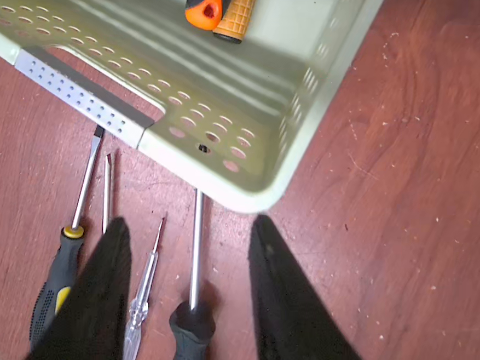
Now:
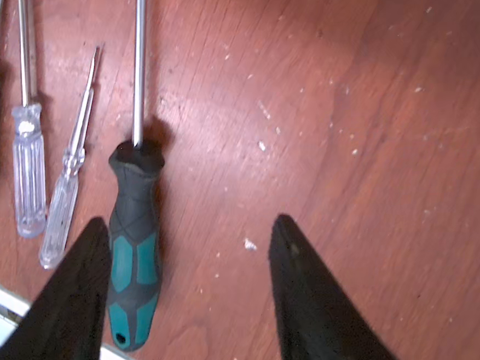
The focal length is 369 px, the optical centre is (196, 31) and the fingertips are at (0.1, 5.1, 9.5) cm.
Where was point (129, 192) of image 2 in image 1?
[185, 354]
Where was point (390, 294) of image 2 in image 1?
out of view
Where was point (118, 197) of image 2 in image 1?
[175, 356]
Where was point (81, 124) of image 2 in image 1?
[147, 281]
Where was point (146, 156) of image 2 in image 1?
[201, 324]
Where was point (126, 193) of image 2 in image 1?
[182, 354]
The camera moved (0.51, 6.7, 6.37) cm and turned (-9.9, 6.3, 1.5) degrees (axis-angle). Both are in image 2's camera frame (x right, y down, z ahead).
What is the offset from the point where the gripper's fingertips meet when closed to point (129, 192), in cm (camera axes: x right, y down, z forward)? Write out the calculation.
Same point in image 1: (185, 354)
Lens distortion: small, but non-square pixels can throw off triangulation
Estimated depth ≈ 19.0 cm
Right of the camera ≈ -3.5 cm
Down from the camera ≈ 7.7 cm
Offset = (right, down, depth) − fingertips = (-3.5, 7.7, 19.0) − (0.1, 5.1, 9.5) = (-3.6, 2.6, 9.5) cm
Is that point where the fingertips would close? no
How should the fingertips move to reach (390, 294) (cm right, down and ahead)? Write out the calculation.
Same point in image 1: out of view, so can't triangulate
Estimated depth ≈ 19.8 cm
Right of the camera ≈ 10.5 cm
Down from the camera ≈ 13.2 cm
Offset = (right, down, depth) − fingertips = (10.5, 13.2, 19.8) − (0.1, 5.1, 9.5) = (10.4, 8.1, 10.3) cm
Is that point where the fingertips would close? no
